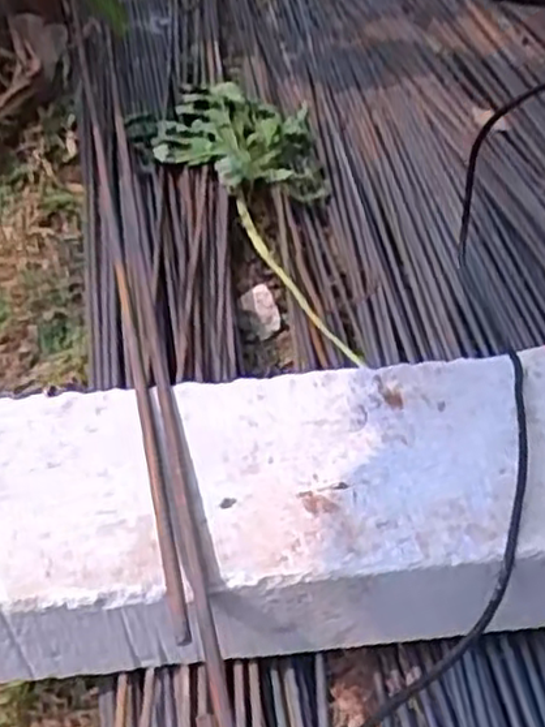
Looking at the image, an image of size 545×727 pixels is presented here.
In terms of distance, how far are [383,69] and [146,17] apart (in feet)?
1.479

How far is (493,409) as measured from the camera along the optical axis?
2.172ft

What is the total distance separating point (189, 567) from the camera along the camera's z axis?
570 mm

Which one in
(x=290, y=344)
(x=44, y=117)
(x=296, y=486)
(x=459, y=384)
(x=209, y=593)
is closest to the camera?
(x=209, y=593)

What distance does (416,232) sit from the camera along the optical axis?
3.574 ft

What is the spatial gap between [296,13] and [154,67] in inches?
16.56

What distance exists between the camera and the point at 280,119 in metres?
1.250

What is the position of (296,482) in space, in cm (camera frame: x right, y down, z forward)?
(1.8, 8.6, 62.3)

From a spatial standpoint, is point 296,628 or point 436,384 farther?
point 436,384

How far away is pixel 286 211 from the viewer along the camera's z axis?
3.692 feet

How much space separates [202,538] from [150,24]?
123.2 centimetres

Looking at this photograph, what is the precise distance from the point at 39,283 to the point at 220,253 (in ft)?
0.894

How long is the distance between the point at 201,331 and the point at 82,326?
0.231 metres

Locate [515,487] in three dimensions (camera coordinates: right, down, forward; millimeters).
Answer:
(173, 89, 604)

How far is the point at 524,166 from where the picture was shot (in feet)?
3.864

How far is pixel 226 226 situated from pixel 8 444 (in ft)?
1.599

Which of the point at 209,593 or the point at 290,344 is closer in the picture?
the point at 209,593

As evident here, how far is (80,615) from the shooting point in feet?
1.874

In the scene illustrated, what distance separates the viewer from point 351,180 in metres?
1.194

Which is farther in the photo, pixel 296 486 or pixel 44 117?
pixel 44 117

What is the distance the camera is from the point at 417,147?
126.6 centimetres

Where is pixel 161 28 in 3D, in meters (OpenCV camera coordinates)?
(-0.188, -0.575, 1.546)

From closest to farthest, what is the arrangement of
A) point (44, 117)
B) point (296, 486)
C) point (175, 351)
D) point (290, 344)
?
point (296, 486), point (175, 351), point (290, 344), point (44, 117)
